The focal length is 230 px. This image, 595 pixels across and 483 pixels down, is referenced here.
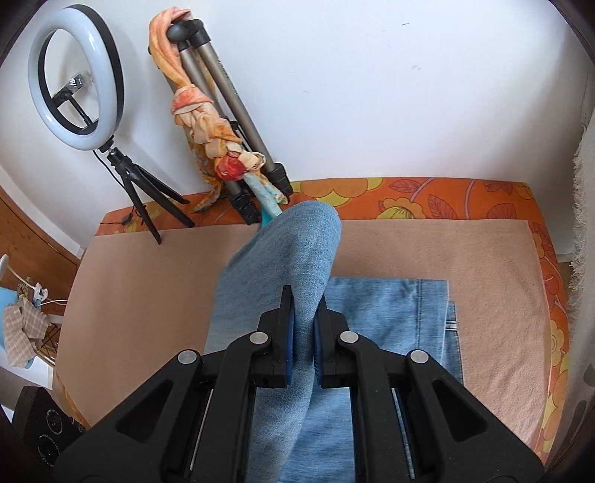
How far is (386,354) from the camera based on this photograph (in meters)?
0.070

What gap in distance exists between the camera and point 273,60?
207mm

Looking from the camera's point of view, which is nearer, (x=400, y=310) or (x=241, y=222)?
(x=400, y=310)

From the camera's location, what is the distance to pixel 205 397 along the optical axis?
59 mm

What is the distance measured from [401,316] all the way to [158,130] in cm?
43.9

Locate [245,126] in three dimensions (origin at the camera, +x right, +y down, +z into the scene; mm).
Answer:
(-63, -128, 245)

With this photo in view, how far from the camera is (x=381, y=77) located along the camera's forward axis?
204 millimetres

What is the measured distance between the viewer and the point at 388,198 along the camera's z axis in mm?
317

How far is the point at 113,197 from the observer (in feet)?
1.708

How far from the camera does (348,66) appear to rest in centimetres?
20.3

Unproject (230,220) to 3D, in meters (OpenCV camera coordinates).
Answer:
(-0.115, -0.024, 0.373)

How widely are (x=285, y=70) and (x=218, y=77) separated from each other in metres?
0.080

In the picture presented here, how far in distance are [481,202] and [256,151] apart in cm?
33.8

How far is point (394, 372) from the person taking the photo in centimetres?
6.1

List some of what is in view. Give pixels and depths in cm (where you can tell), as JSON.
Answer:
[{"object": "small tripod", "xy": [78, 81]}, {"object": "orange scarf", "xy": [208, 122], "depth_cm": 18.8}, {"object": "orange flowered cover", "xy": [428, 197], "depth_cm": 29.9}, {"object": "beige cloth", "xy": [149, 297], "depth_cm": 32.7}]

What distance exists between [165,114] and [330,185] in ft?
0.965

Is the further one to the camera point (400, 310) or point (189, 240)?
point (189, 240)

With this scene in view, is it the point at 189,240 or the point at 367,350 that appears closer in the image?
the point at 367,350
